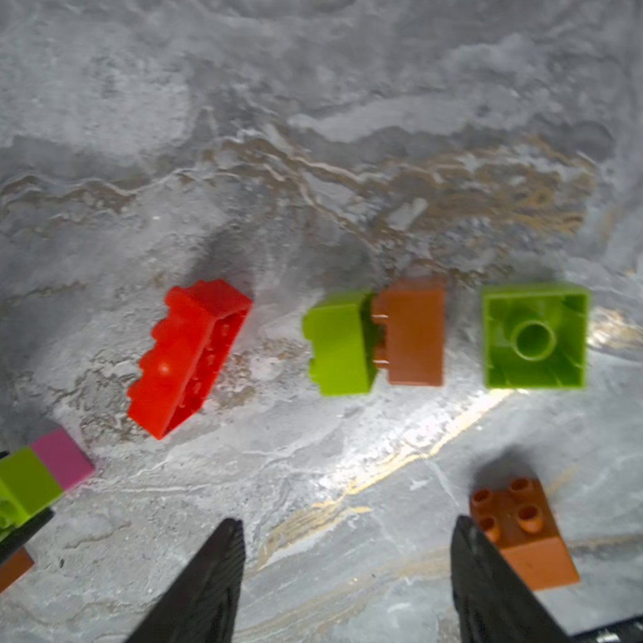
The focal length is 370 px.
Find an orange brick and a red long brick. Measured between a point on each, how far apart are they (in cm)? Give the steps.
Orange brick: pixel (523, 538), depth ≈ 13.6 cm
Red long brick: pixel (189, 354), depth ≈ 14.5 cm
Difference in the image plane ≈ 14.0 cm
Depth difference = 14.5 − 13.6 = 0.9 cm
Distance = √(difference in the image plane² + depth difference²) = √(14.0² + 0.9²) = 14.0 cm
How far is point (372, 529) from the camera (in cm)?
18.7
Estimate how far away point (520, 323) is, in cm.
13.0
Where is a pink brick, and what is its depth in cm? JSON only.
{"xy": [63, 457], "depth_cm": 21.0}
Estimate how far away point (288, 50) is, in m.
0.146
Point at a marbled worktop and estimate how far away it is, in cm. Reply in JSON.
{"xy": [408, 146], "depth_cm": 14.4}
